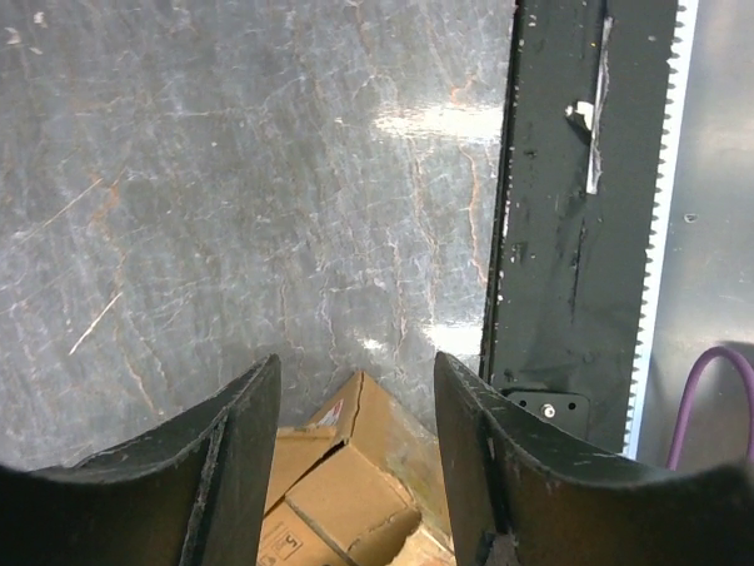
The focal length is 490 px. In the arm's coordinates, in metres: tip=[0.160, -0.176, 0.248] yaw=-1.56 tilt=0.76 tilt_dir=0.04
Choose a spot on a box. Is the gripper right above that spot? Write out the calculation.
Box: at (358, 475)
Where the gripper would land: (370, 289)
Error right in the image ≈ -0.005 m
Error up in the image ≈ -0.091 m
Image right, in the arm's axes = (cos(yaw), sin(yaw)) = (cos(-1.56), sin(-1.56)) = (0.011, -1.000)
Image up, in the arm's axes = (-sin(yaw), cos(yaw)) = (1.000, 0.011)
Move = error right · image right + error up · image up = -0.005 · (0.011, -1.000) + (-0.091) · (1.000, 0.011) = (-0.091, 0.004) m
Goal = tip + move = (0.160, -0.176) + (-0.091, 0.004) = (0.069, -0.172) m
Distance to move = √((-0.091)² + 0.004²) = 0.091 m
Lined up (within 0.02 m)? 0.091 ≥ 0.02, so no
